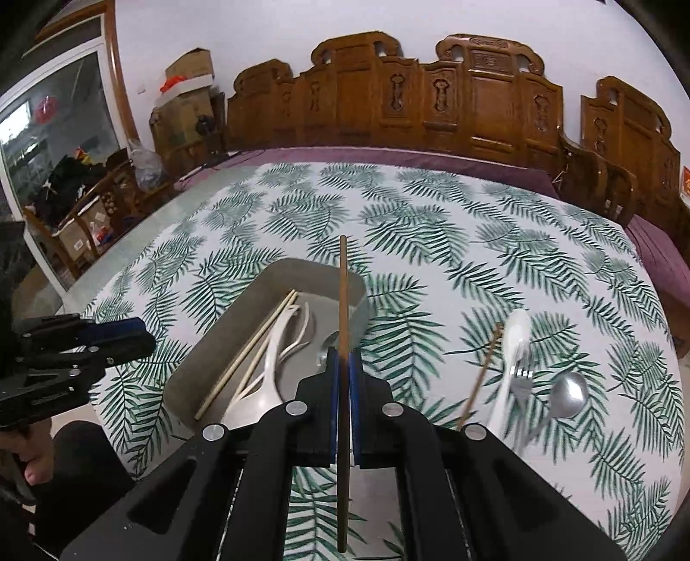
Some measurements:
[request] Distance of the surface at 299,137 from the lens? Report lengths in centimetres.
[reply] 140.2
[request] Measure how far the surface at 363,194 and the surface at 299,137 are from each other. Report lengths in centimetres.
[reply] 118.0
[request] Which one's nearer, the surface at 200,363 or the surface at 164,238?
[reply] surface at 200,363
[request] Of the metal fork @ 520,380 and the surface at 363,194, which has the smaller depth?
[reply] metal fork @ 520,380
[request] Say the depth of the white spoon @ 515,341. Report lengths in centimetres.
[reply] 22.7
